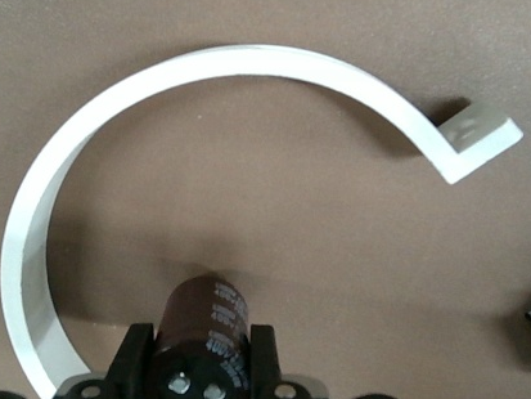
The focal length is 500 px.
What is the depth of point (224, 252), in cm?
18.0
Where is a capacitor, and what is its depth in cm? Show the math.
Position in the image: (197, 384)
Opposite edges: (153, 353), (247, 353)
Size in the image = 247 - 153 = 94 px
True size: about 2.7 cm
Depth = focal length * true size / size in the image = 500 * 2.7 / 94 = 14.4 cm
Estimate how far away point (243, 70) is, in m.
0.141
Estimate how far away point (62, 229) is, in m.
0.176
